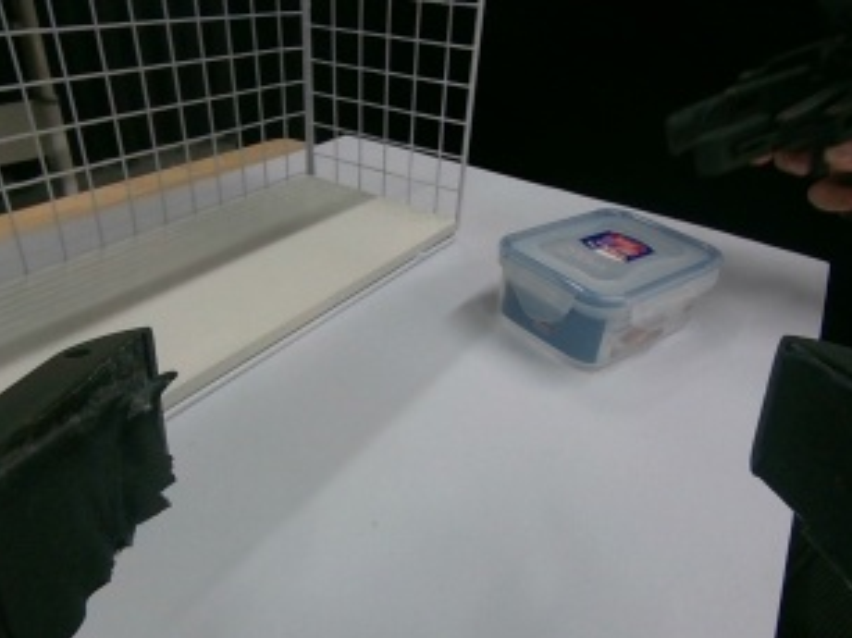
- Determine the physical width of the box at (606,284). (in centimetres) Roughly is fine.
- 12 cm, roughly.
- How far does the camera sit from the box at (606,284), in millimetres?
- 325 mm.
